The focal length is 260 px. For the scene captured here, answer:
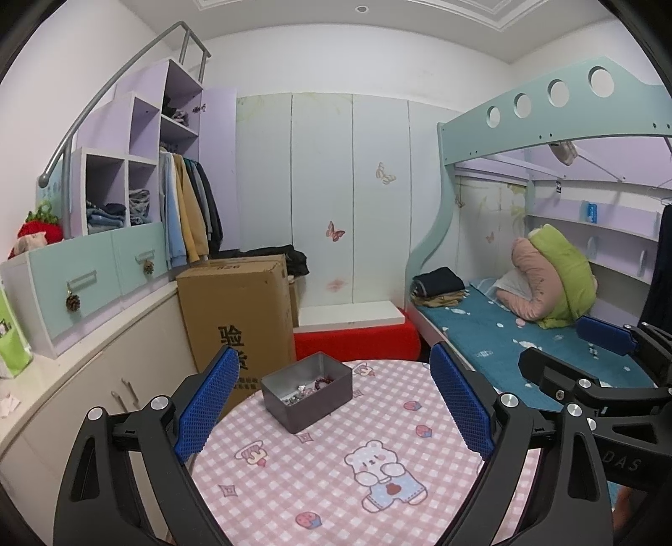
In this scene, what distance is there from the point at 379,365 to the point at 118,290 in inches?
34.96

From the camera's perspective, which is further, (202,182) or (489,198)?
(489,198)

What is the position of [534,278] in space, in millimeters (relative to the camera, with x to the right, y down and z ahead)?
(1213, -10, 1201)

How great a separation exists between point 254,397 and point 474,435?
18.85 inches

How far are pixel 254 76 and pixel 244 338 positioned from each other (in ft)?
5.477

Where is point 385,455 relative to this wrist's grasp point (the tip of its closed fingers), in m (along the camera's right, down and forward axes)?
(0.082, 0.228, 0.189)

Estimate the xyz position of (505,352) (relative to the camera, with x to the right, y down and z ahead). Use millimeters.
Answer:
(809, 338, 975)

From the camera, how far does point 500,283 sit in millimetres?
1474

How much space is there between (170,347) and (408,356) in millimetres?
1336

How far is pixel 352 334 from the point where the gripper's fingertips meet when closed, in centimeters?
137.4

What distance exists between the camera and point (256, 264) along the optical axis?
1.067 meters

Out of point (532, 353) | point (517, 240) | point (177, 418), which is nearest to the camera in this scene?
point (177, 418)

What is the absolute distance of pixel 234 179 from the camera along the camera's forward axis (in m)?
1.454

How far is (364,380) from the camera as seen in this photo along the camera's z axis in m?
0.509

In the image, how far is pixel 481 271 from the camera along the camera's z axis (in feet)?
5.960

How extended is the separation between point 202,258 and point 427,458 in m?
1.396

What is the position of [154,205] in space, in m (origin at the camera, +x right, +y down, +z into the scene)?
(-0.826, -0.347, 0.971)

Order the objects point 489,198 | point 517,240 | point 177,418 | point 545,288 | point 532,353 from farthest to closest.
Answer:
point 489,198
point 517,240
point 545,288
point 532,353
point 177,418

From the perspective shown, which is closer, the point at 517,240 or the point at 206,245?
the point at 206,245

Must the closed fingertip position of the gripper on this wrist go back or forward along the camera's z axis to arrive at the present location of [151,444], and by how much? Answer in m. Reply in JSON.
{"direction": "back", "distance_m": 0.082}

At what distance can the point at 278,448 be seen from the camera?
13.35 inches

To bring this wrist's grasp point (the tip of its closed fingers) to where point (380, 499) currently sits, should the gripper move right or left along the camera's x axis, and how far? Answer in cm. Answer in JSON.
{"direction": "right", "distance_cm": 6.4}

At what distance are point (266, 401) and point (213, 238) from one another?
1226 mm

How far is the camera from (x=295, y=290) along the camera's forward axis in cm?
143.9

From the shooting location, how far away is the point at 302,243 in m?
1.673

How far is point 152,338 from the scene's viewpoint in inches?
30.03

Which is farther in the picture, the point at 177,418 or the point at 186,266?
the point at 186,266
